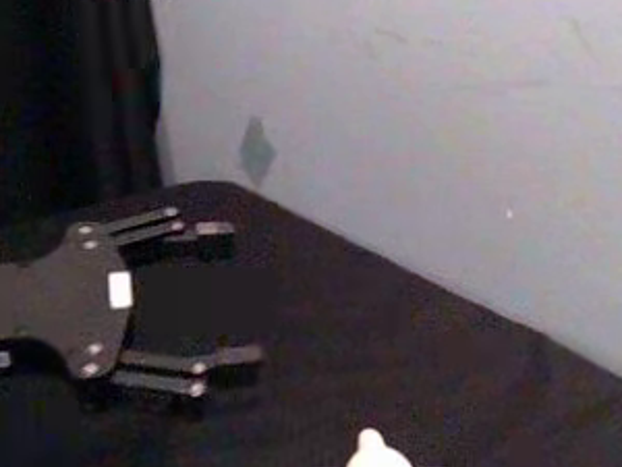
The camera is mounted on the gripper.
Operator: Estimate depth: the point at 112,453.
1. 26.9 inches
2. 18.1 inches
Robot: 2
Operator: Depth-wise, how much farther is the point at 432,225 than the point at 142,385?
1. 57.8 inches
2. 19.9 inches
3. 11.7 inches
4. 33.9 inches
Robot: 3
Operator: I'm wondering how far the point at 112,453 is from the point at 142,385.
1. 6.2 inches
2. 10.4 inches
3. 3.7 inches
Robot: 1
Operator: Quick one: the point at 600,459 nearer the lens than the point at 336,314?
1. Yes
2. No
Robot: 1
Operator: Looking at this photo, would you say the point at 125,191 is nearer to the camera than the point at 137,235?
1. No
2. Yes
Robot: 1
